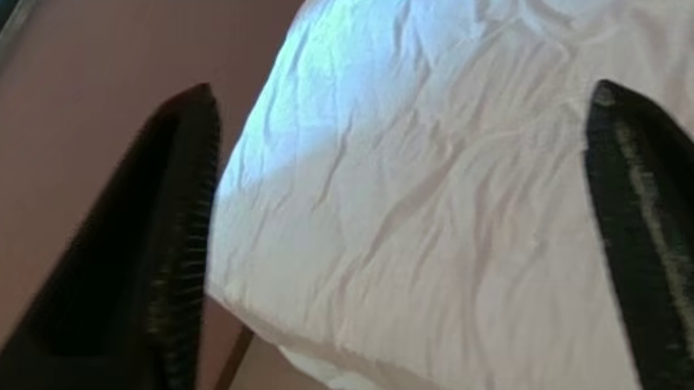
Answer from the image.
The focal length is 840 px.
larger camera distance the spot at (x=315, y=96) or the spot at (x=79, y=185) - The spot at (x=79, y=185)
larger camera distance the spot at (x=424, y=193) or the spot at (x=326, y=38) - The spot at (x=326, y=38)
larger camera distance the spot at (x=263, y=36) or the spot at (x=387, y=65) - The spot at (x=263, y=36)
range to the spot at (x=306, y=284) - 1.21 m
